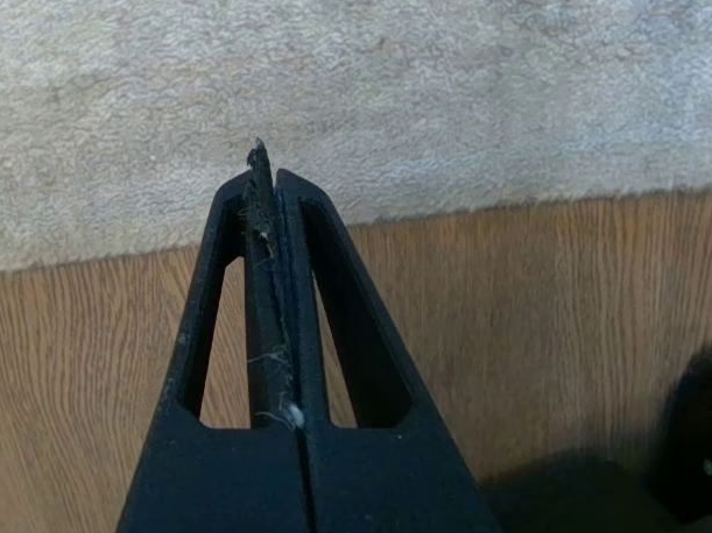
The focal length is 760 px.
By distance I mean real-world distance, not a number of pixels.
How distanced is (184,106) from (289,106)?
0.203 feet

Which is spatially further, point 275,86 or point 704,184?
point 704,184

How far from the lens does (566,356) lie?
1.850 feet

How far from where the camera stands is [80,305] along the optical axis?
1.604ft

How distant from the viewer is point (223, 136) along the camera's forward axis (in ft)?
1.46

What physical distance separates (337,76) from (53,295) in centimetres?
23.7

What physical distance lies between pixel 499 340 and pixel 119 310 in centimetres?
26.1

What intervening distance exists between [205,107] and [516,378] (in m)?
0.29

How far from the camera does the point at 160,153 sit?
44.2cm

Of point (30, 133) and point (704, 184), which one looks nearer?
point (30, 133)

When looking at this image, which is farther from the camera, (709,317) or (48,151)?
(709,317)

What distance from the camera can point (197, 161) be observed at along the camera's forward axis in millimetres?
448

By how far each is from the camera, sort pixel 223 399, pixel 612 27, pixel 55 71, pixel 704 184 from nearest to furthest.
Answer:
pixel 55 71 → pixel 612 27 → pixel 704 184 → pixel 223 399

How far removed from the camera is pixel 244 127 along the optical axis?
1.453 ft

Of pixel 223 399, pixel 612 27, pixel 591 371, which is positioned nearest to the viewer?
pixel 612 27

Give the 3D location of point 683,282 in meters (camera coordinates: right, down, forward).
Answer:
(0.210, 0.010, 0.550)

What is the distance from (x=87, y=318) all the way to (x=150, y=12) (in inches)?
8.36

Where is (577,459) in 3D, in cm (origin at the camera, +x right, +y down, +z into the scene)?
(15.8, 14.3, 60.7)

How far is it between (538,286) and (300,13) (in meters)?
0.24

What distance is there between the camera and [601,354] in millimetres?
567

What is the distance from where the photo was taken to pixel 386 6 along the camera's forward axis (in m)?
0.42

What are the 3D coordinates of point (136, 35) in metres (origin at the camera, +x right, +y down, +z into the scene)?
(-0.124, -0.131, 0.408)

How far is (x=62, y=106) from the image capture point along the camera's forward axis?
0.42 meters
